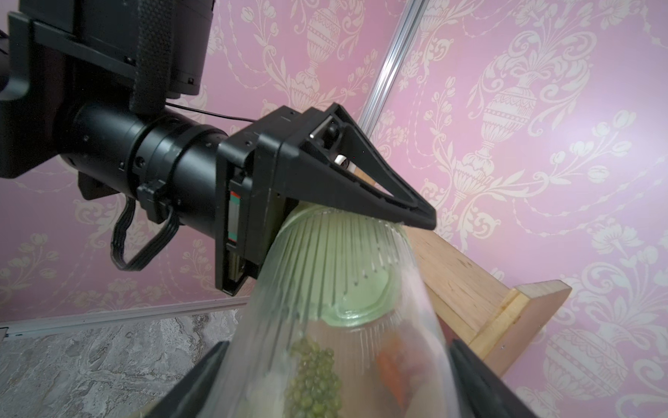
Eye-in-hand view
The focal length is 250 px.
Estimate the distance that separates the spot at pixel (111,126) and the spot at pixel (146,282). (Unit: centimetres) approx. 61.9 centimetres
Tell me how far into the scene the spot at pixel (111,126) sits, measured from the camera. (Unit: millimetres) approx. 133 millimetres
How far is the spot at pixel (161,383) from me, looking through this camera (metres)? approx. 0.475 metres
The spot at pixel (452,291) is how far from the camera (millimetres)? approx. 274 millimetres
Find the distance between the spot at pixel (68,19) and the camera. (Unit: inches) approx. 4.5 inches
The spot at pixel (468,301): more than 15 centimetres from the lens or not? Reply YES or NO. YES
